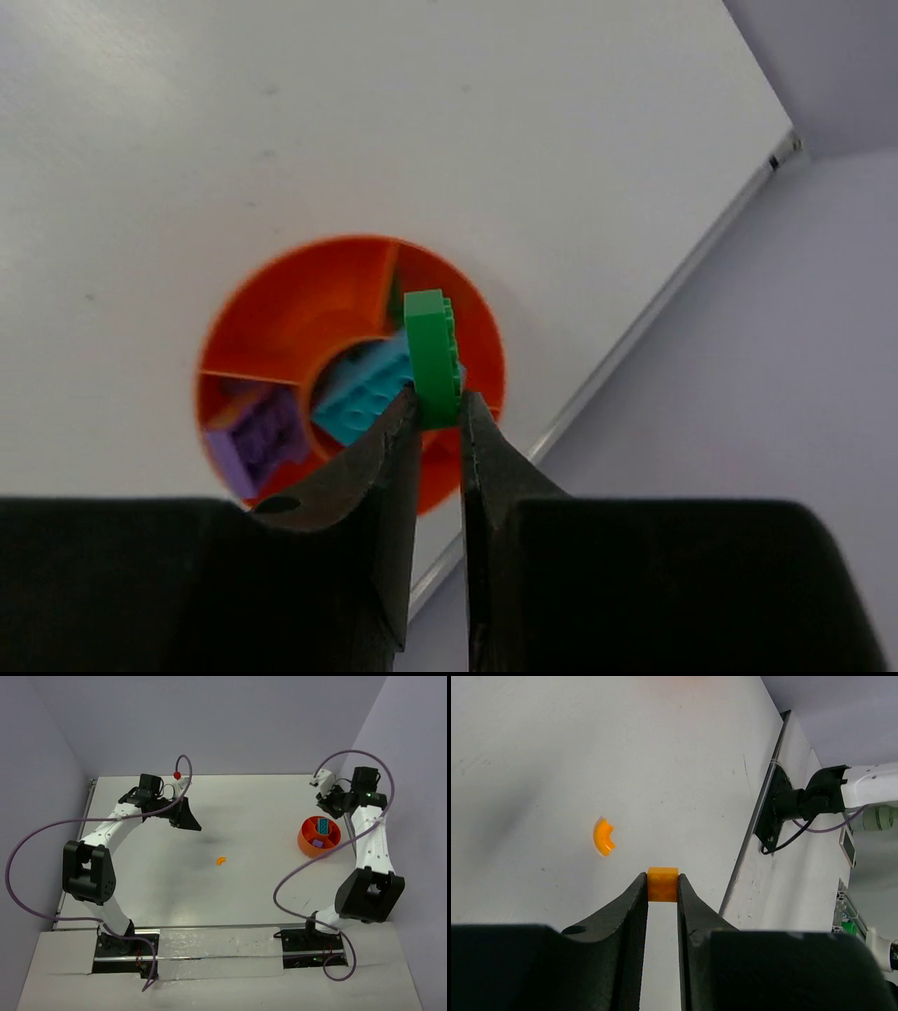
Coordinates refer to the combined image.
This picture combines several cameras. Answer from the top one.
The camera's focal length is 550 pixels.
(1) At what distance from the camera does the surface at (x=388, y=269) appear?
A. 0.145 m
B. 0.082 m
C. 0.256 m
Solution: C.
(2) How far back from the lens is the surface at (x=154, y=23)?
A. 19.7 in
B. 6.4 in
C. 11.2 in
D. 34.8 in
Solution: C.
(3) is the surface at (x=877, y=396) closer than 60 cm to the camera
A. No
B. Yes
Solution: B.
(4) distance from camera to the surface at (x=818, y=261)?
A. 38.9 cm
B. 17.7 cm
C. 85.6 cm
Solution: A.
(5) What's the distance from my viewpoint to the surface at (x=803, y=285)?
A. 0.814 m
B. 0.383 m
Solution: B.
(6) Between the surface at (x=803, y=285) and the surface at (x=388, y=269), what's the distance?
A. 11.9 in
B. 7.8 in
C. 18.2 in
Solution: A.
